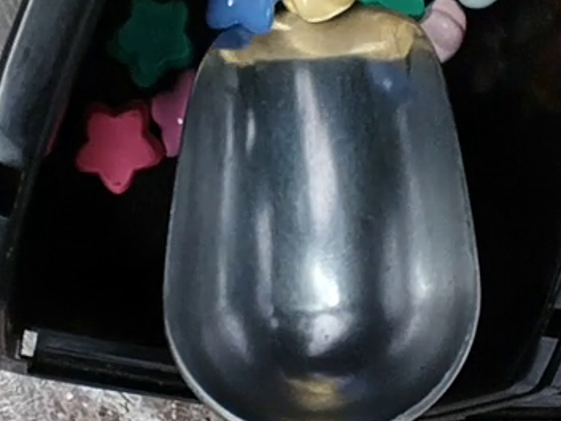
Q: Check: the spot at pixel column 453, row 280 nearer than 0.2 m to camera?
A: Yes
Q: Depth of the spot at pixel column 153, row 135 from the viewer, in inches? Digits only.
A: 5.7
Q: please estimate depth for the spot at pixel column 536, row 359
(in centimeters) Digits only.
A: 11.0
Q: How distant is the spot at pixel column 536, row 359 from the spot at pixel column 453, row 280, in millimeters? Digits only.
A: 34
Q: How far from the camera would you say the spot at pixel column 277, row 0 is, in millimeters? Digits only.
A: 133
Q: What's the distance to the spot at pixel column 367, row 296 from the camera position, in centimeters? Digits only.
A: 9.8
